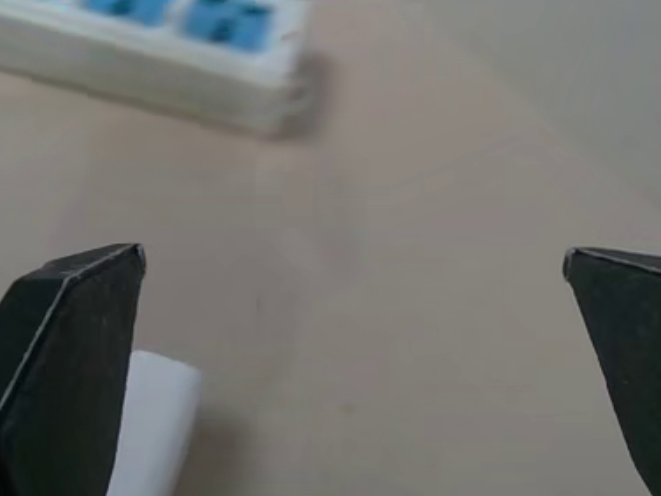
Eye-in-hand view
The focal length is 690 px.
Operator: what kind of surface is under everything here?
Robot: It's a plain, pale beige surface.
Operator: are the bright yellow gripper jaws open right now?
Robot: Open, but they're black, not yellow.
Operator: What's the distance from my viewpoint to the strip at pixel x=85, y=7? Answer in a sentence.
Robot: The strip at pixel x=85, y=7 sits about 24.4 cm away.
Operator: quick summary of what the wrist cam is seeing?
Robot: A blurry close-up with a white block with blue panels, like a power strip, at top left, a smooth white object at lower left, and a gripper jaw on each side.
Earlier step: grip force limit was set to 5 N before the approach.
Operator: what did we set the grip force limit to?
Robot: The grip force limit was set to 5 N.
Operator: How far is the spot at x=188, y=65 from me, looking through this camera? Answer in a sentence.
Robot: The depth is 24.9 cm.
